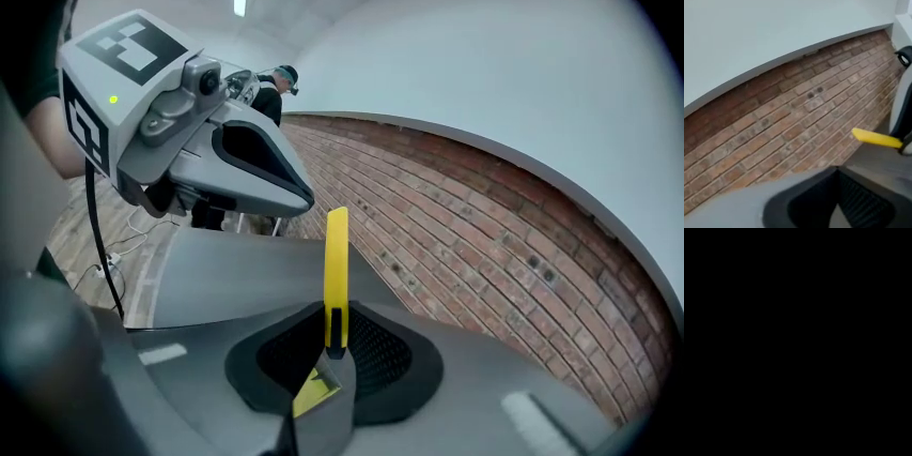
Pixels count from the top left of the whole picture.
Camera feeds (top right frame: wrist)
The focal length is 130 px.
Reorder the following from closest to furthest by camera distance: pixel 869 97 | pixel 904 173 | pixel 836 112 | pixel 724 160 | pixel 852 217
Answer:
pixel 852 217
pixel 904 173
pixel 724 160
pixel 836 112
pixel 869 97

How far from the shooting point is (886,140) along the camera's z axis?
0.11 metres

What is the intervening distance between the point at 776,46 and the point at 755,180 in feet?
2.15

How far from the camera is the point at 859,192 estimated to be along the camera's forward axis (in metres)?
0.08

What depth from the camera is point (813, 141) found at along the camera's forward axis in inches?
27.95

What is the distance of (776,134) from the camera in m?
0.68

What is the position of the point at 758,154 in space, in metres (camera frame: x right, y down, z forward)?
(-0.196, 0.201, 0.646)

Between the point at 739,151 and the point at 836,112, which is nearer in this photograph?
the point at 739,151

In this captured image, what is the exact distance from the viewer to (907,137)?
10.9 cm

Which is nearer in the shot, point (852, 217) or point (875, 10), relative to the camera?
point (852, 217)

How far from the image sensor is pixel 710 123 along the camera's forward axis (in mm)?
613

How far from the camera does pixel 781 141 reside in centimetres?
67.7

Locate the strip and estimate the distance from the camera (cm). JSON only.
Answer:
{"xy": [876, 138], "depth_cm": 11.0}

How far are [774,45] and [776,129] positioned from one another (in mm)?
413

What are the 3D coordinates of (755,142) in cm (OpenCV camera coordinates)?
(-21.2, 13.8, 65.1)

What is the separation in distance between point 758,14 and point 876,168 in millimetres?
944

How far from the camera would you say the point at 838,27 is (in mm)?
673

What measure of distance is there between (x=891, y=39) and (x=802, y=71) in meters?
1.08
